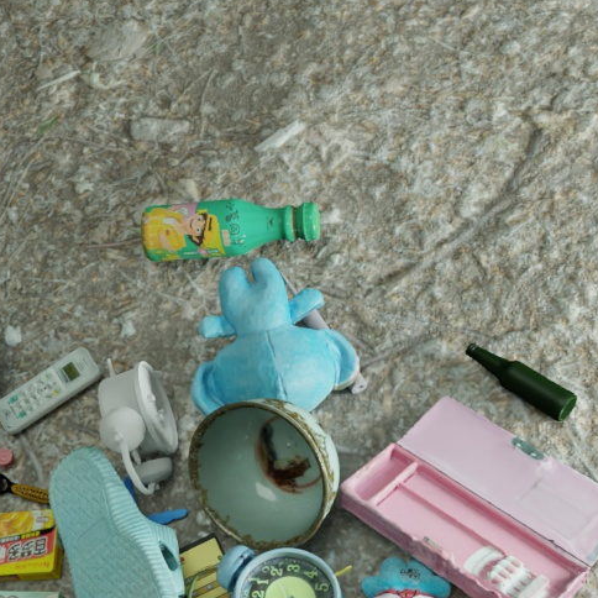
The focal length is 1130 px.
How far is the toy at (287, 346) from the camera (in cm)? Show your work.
Endpoints: (192, 383), (362, 383)
Physical size ~ 18.5 cm
Apparent size = 362 - 192 = 170 px
Distance from the camera = focal length * physical size / apparent size = 1130 * 18.5 / 170 = 123.0 cm
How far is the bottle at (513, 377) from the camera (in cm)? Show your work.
Endpoints: (466, 349), (571, 410)
Physical size ~ 12.5 cm
Apparent size = sqrt((571 - 466)**2 + (410 - 349)**2) = 121 px
Distance from the camera = focal length * physical size / apparent size = 1130 * 12.5 / 121 = 116.7 cm
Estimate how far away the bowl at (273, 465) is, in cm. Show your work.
Endpoints: (189, 474), (339, 474)
Physical size ~ 15.3 cm
Apparent size = 339 - 189 = 150 px
Distance from the camera = focal length * physical size / apparent size = 1130 * 15.3 / 150 = 115.3 cm
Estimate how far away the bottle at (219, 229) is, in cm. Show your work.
Endpoints: (140, 236), (320, 219)
Physical size ~ 21.6 cm
Apparent size = sqrt((320 - 140)**2 + (236 - 219)**2) = 181 px
Distance from the camera = focal length * physical size / apparent size = 1130 * 21.6 / 181 = 134.9 cm
